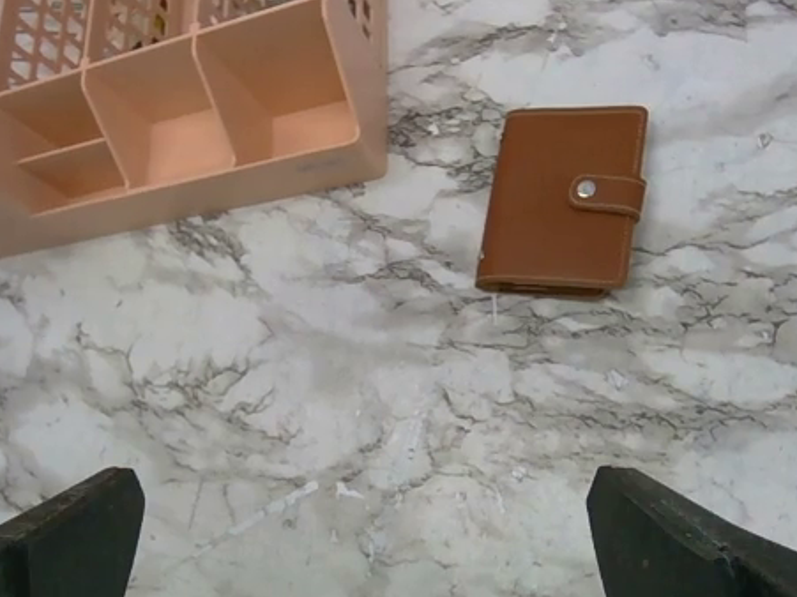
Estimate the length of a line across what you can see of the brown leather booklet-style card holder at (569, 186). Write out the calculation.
Physical size ≈ 8.0 cm
Edge pixels: (492, 195), (642, 204)
Size in pixels = √((642 - 492)² + (204 - 195)²) = 150 px
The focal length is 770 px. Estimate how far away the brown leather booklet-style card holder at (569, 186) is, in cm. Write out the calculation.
Depth = focal length × physical size / size in pixels = 770 × 8.0 / 150 = 41.1 cm
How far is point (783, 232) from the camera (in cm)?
37.6
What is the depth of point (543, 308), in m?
0.413
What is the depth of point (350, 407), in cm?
44.0
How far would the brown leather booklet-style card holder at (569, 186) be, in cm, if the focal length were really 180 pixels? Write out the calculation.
Depth = focal length × physical size / size in pixels = 180 × 8.0 / 150 = 9.6 cm
